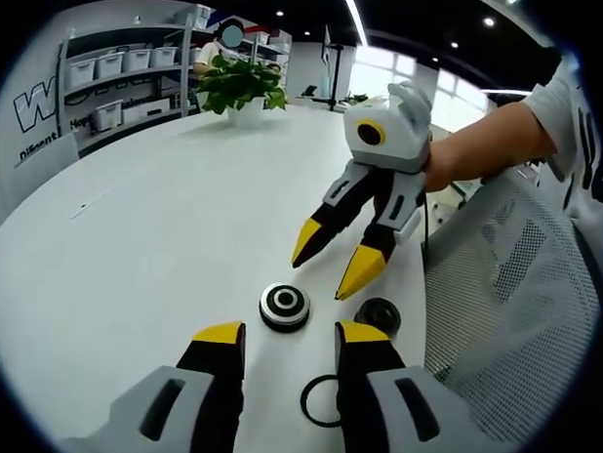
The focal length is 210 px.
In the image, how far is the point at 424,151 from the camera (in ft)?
0.498

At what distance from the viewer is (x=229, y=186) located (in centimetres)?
33.8

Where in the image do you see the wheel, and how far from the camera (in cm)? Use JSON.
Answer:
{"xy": [285, 307], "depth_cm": 15.5}

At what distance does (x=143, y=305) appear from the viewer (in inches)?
5.80

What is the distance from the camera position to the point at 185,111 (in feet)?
6.322

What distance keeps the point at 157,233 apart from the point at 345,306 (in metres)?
0.246

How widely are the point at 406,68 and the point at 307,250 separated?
19.066ft

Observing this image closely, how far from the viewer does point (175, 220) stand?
252 millimetres

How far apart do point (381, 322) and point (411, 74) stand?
5828 mm

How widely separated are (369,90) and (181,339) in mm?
5695

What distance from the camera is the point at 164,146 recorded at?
510 mm

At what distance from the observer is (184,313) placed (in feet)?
0.504

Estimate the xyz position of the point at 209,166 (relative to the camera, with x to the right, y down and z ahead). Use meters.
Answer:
(-0.198, -0.130, 0.401)

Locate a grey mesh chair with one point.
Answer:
(517, 284)

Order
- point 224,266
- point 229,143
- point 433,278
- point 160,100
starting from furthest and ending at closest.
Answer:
1. point 160,100
2. point 229,143
3. point 433,278
4. point 224,266

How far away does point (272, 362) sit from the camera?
0.135 metres

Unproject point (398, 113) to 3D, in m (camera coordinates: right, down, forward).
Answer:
(0.076, -0.088, 0.131)

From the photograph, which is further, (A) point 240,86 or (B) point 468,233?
(A) point 240,86

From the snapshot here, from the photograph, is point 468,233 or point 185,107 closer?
point 468,233
